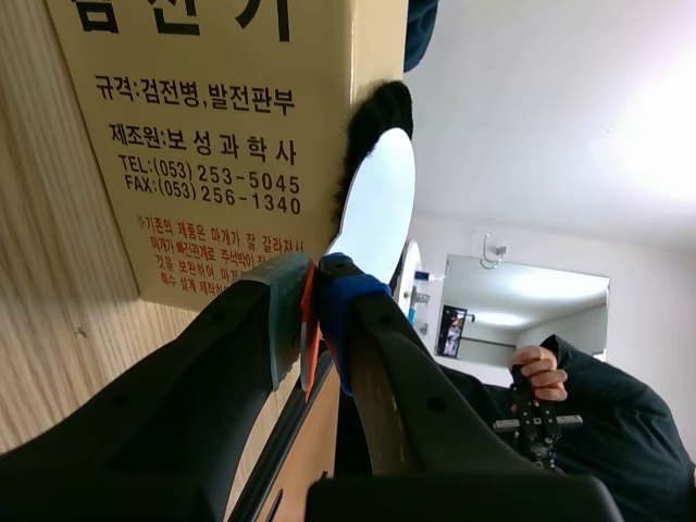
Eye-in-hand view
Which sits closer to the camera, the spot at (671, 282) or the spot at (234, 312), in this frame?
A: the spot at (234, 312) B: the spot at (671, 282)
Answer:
A
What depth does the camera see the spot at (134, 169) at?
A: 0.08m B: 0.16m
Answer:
B
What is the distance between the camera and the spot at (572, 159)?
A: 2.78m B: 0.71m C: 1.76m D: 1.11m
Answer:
C
